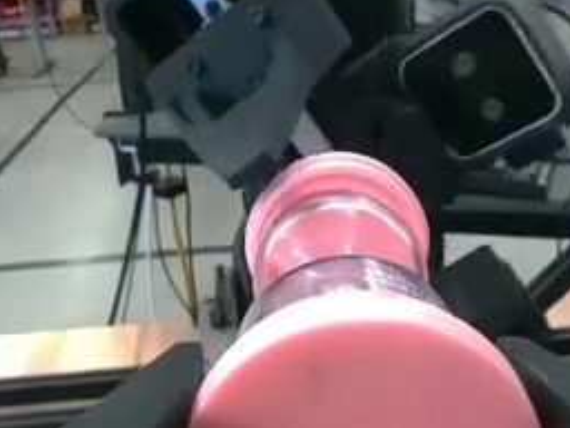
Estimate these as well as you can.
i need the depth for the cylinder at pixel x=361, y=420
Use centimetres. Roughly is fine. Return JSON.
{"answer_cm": 8}
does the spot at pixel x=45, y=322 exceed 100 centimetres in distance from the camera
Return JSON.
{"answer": true}
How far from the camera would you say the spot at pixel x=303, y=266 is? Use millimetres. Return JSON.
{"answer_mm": 106}
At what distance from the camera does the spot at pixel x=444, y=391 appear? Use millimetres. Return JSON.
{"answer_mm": 79}
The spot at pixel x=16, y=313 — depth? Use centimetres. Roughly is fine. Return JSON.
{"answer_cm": 245}
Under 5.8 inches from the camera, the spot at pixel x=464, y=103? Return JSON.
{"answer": false}
